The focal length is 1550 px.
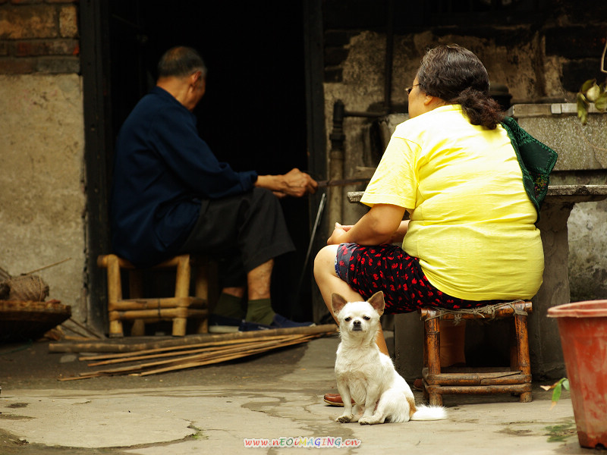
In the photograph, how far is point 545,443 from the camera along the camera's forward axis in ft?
13.4

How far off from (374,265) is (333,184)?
13.8ft

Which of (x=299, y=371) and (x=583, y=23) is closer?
(x=299, y=371)

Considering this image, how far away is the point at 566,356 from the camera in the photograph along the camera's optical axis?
4.02m

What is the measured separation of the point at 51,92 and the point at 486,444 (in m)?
6.83

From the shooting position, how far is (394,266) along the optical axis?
564cm

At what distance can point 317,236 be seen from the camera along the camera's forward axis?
10758mm

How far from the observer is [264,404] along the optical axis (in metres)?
6.10

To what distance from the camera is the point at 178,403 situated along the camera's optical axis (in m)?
6.12

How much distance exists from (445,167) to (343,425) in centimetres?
103

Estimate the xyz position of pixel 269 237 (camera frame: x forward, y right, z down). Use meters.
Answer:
(9.60, -0.21, 0.06)

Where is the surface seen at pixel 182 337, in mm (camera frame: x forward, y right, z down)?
(9016, -705, 643)

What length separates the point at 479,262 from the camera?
216 inches

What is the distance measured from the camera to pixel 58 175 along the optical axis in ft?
34.4

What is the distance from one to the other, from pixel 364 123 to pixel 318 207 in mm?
683

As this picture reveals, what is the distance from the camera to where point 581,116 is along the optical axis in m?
5.36

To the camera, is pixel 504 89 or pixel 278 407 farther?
pixel 504 89

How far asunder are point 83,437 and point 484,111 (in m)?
1.91

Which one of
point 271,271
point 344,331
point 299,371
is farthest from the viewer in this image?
point 271,271

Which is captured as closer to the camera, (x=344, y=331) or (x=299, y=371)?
(x=344, y=331)

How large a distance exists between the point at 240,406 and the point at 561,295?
1.61 metres

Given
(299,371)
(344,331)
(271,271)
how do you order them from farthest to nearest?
1. (271,271)
2. (299,371)
3. (344,331)

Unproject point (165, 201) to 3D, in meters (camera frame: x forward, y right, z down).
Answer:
(9.59, -0.85, -0.16)
